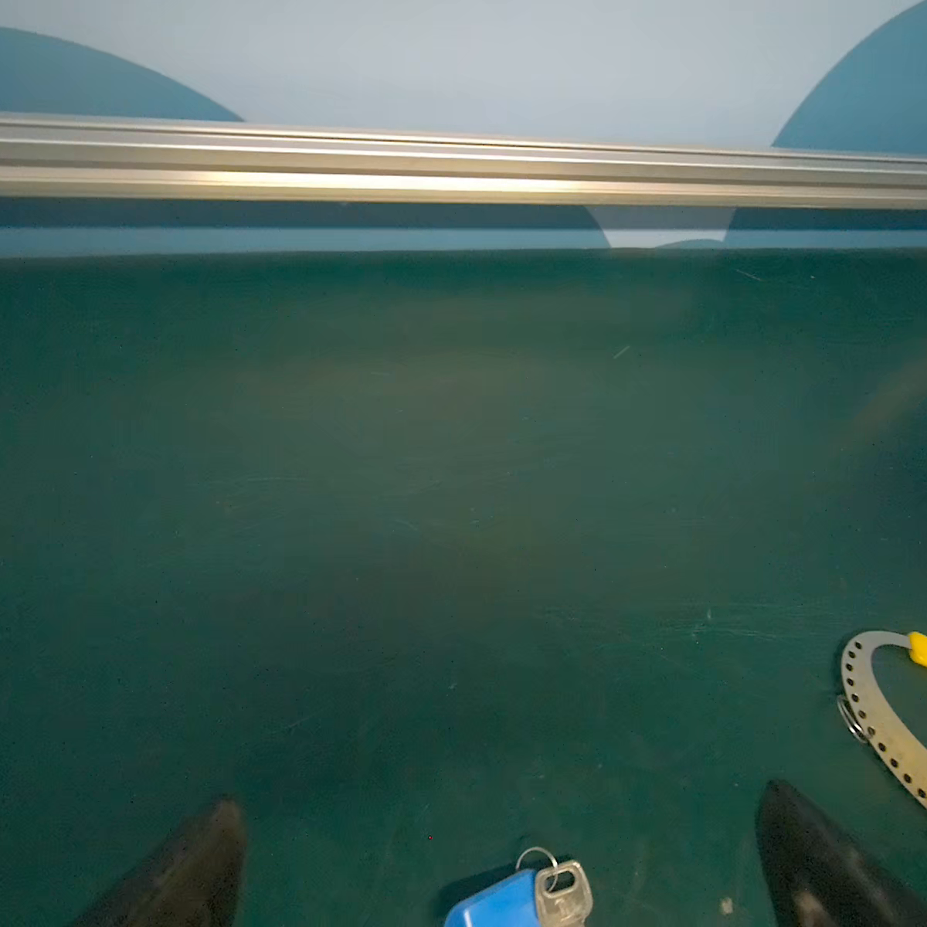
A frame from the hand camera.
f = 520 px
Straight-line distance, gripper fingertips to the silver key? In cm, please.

16

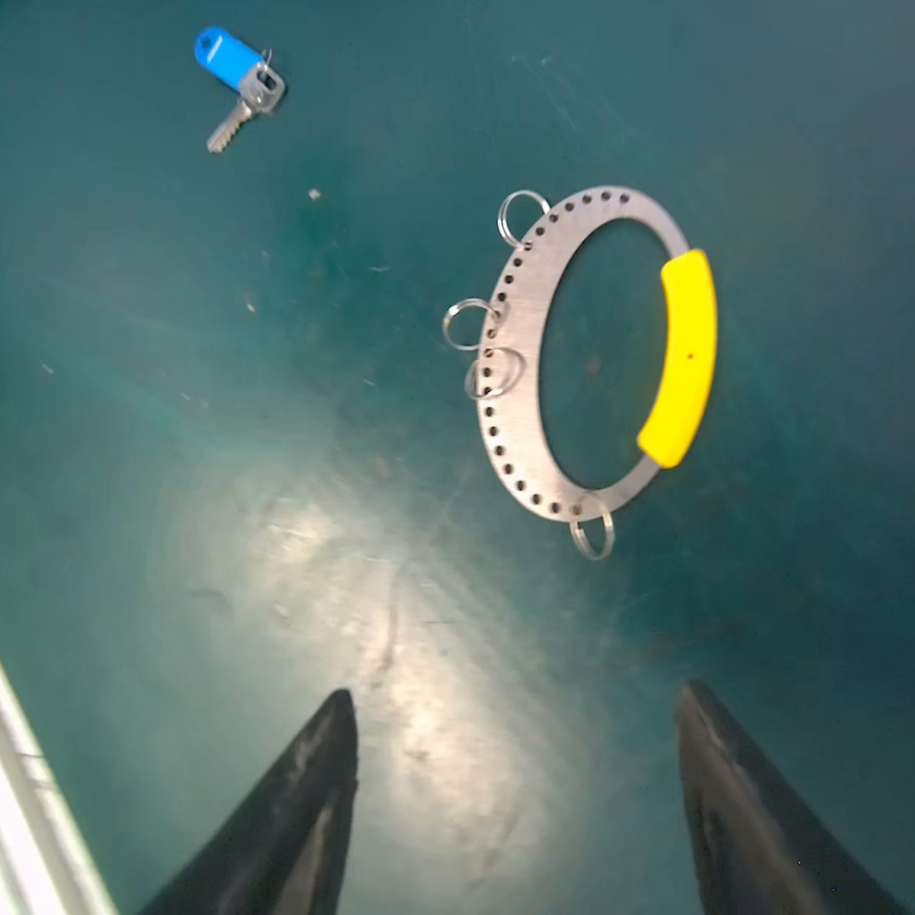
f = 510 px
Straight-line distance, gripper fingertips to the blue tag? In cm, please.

35

